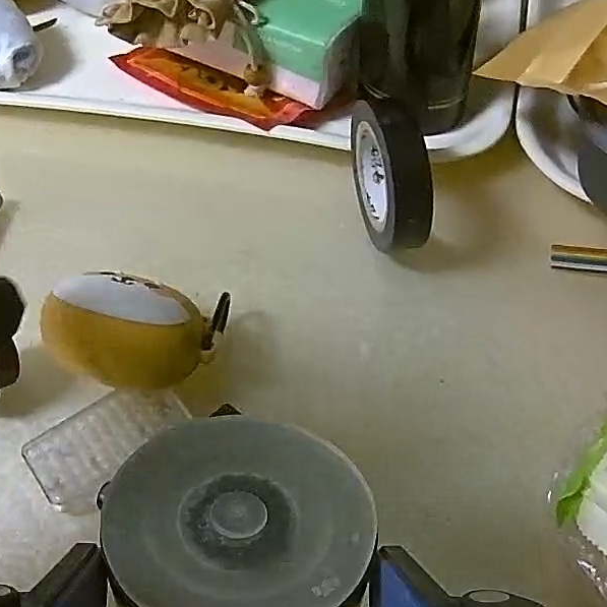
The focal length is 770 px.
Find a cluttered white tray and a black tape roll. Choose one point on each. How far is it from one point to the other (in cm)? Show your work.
Cluttered white tray: at (76, 74), depth ≈ 45.9 cm
Black tape roll: at (387, 143), depth ≈ 30.9 cm
Offset across the image ≈ 19.5 cm
Depth offset = 45.9 - 30.9 = 15.0 cm
Total distance = sqrt(offset across the image^2 + depth offset^2) = sqrt(19.5^2 + 15.0^2) = 24.6 cm
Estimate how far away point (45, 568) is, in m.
0.290
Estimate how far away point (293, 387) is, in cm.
32.9
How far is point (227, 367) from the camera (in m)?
0.336
